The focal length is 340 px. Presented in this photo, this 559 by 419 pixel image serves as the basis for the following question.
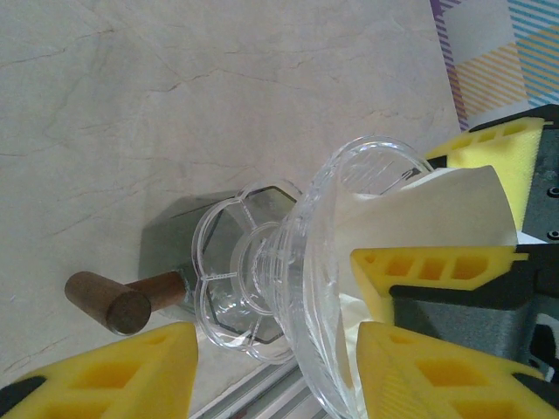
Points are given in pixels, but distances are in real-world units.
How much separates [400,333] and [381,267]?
45 mm

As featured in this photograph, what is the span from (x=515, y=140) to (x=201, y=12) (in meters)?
0.25

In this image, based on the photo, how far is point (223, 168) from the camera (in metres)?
0.28

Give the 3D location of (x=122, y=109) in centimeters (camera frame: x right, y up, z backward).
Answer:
(-10.6, 7.1, -23.8)

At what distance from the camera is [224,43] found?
0.29 metres

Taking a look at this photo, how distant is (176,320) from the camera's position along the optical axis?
24.8 centimetres

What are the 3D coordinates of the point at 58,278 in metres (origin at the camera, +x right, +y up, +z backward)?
(-0.132, -0.041, -0.208)

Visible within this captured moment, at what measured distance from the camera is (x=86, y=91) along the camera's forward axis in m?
0.23

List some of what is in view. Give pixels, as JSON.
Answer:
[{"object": "glass dripper", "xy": [306, 262]}, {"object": "paper filter", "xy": [428, 214]}]

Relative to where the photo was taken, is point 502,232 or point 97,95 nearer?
point 502,232

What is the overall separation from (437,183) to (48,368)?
0.14 metres

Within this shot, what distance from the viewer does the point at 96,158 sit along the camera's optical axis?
22.6 cm

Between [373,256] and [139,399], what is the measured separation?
9.9 centimetres

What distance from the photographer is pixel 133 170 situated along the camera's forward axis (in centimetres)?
23.9

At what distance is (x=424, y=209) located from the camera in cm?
14.4

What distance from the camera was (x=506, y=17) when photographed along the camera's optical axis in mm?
502

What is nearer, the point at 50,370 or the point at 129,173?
the point at 50,370

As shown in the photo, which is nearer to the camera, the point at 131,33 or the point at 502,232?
the point at 502,232
